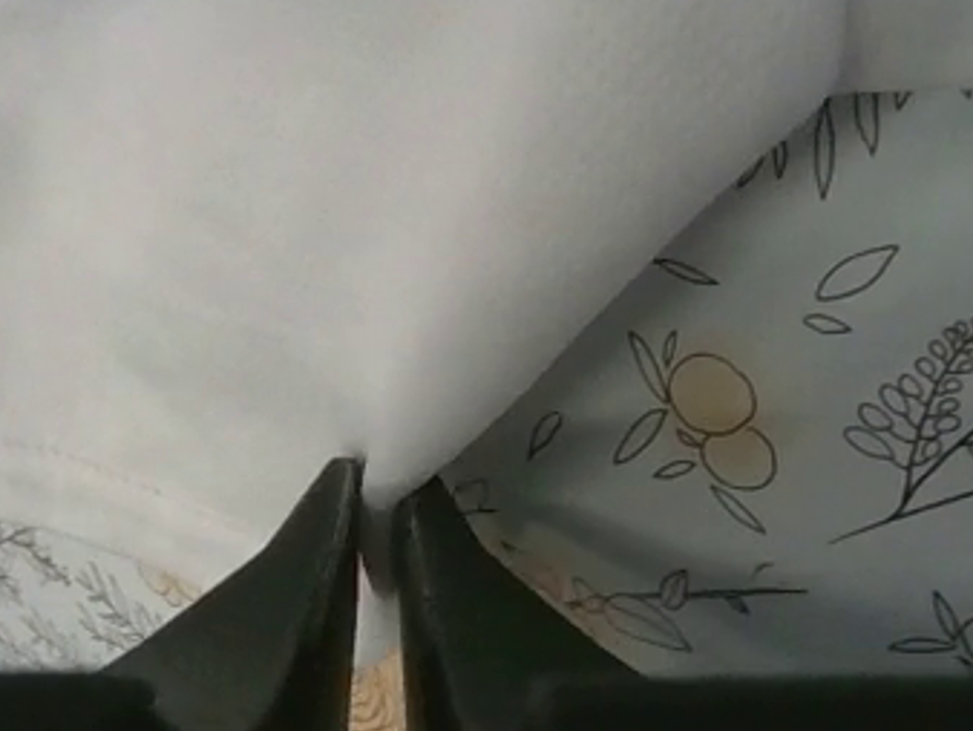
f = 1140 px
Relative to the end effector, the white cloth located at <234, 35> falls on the left.
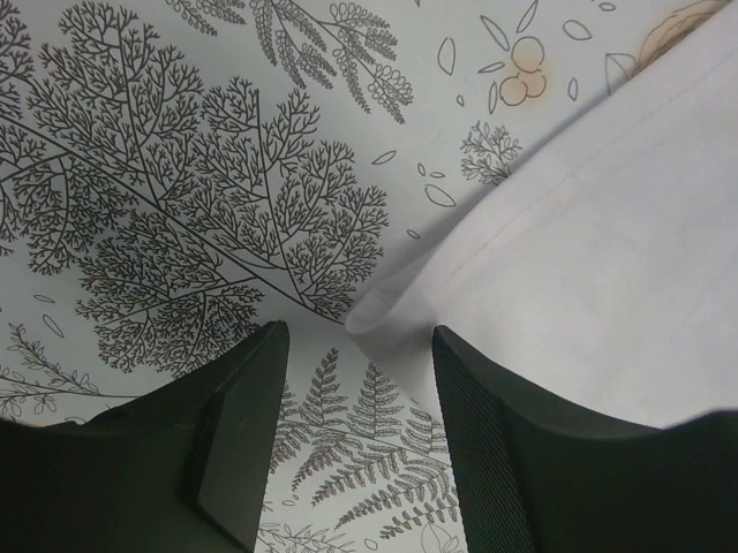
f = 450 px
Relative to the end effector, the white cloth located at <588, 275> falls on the right.
